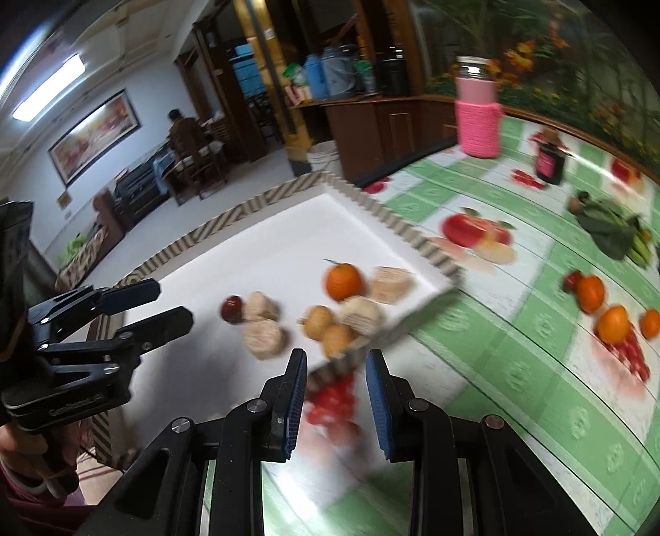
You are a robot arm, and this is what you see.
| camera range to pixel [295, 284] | 23 centimeters |
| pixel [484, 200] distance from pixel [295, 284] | 25 centimeters |
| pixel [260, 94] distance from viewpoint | 312 centimeters |
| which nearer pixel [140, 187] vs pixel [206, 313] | Pixel [206, 313] |
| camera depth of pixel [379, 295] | 19 centimeters |
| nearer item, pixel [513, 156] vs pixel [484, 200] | Pixel [484, 200] |
